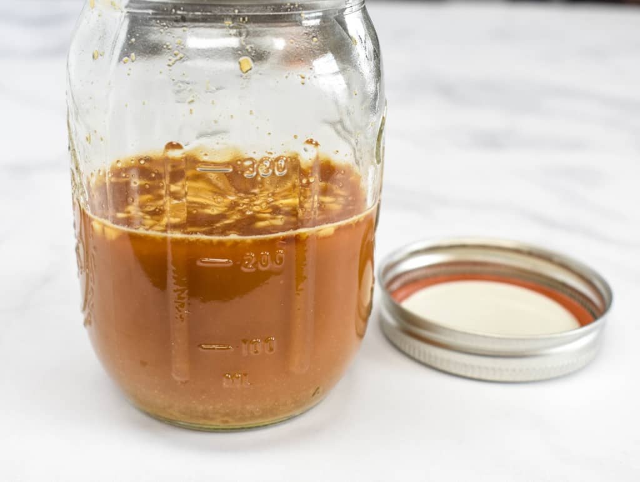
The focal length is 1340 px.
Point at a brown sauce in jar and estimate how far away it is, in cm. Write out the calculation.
Location: (224, 281)
Edge pixels: (80, 273), (370, 291)
Apparent size = √((370 − 80)² + (291 − 273)²) = 291 px
Physical size ≈ 7.5 cm
Distance = focal length × physical size ÷ apparent size = 1340 × 7.5 ÷ 291 = 34.5 cm
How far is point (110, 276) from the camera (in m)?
0.347
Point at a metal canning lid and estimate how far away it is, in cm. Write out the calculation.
Location: (505, 274)
Edge pixels: (384, 294), (605, 321)
Apparent size = √((605 − 384)² + (321 − 294)²) = 223 px
Physical size ≈ 6.9 cm
Distance = focal length × physical size ÷ apparent size = 1340 × 6.9 ÷ 223 = 41.5 cm
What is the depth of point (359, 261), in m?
0.359
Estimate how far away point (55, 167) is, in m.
0.557
